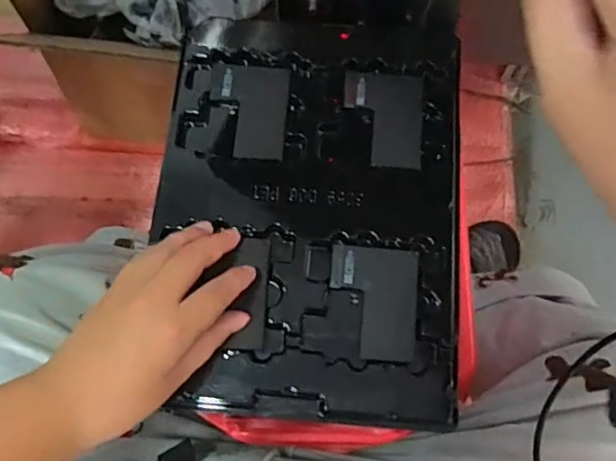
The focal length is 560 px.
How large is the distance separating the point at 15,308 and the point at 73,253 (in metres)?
0.096

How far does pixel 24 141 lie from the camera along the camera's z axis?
1.101 metres

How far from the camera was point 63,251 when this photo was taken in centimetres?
56.4

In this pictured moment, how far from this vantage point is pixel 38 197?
3.538 feet

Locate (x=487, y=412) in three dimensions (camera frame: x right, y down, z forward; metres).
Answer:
(0.157, 0.159, 0.493)

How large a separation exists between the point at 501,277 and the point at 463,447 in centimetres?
29.0

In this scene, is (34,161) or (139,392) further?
(34,161)

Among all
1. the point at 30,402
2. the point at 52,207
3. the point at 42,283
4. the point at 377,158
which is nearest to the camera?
the point at 30,402

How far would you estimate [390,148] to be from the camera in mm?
425

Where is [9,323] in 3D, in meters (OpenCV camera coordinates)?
(-0.247, 0.077, 0.466)

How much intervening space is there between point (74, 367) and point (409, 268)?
0.220 m

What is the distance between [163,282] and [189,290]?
16 mm

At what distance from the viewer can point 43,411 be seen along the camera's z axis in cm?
28.8

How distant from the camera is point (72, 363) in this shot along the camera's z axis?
0.306 metres

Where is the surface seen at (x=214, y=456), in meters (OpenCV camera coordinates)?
(-0.066, 0.161, 0.400)

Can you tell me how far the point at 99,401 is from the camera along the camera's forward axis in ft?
0.974

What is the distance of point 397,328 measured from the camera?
38.1 cm

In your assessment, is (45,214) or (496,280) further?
(45,214)

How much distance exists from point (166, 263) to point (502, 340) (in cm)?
42.8

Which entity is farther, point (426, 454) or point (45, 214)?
point (45, 214)

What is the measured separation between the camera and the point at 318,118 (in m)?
0.422

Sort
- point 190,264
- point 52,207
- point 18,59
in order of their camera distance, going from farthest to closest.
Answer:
point 18,59 → point 52,207 → point 190,264

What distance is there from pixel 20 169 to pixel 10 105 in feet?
0.406
